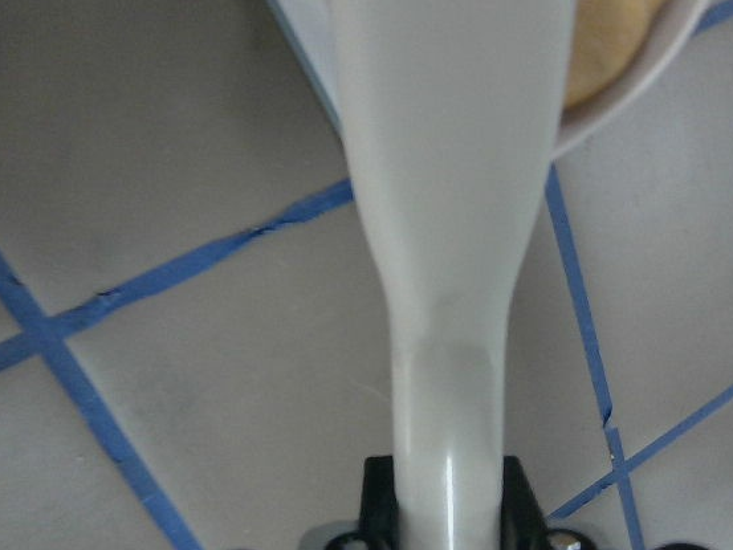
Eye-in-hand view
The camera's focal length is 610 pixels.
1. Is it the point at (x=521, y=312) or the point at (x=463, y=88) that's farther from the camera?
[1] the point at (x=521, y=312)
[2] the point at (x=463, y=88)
[1] the point at (x=521, y=312)
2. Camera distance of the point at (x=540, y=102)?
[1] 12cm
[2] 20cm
[1] 12cm
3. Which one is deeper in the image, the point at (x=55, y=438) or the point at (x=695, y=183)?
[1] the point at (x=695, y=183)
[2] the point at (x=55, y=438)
[1] the point at (x=695, y=183)
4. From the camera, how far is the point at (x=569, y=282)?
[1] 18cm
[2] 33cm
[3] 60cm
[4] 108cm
[2] 33cm
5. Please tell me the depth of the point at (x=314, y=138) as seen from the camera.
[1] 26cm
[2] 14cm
[1] 26cm
